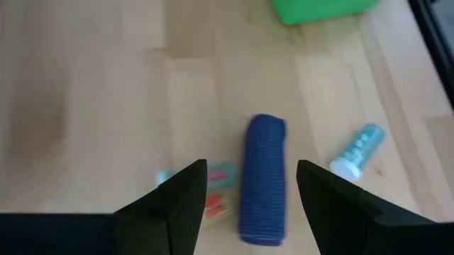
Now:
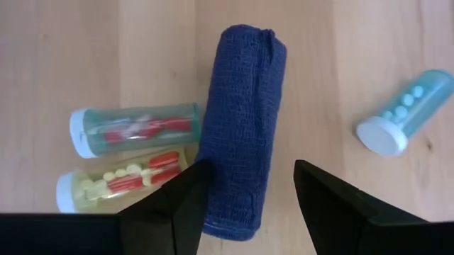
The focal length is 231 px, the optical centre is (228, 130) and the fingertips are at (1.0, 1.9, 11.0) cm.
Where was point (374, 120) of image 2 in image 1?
[338, 159]
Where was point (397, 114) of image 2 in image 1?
[353, 153]
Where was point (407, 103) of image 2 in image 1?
[359, 145]
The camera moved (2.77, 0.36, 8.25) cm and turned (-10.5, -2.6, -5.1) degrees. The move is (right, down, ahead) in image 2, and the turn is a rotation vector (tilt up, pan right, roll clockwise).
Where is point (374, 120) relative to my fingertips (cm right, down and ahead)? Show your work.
Match in image 1: (338, 159)
Lens distortion: small
Without the rotation = (338, 159) rotated by (10.5, 2.6, 5.1) degrees = (349, 127)
Parallax in x = 349 - 374 = -25 px
Pixels from centre = 349 - 228 = 121 px
Depth = (focal length * move right - pixels from centre * move ahead) / parallax = (231 * 2.77 - 121 * 8.25) / (-25) = (639.87 - 998.25) / (-25) = -358.38 / (-25) = 14.3 cm
Right of the camera = (x - centre x) * depth / focal length = (374 - 228) * 14.3 / 231 = 9.0 cm
Down from the camera = (y - centre y) * depth / focal length = (120 - 130) * 14.3 / 231 = -0.6 cm
Offset = (right, down, depth) - fingertips = (9.0, -0.6, 14.3) - (1.0, 1.9, 11.0) = (8.0, -2.5, 3.3) cm
If I closed now, would that point be between the fingertips? no
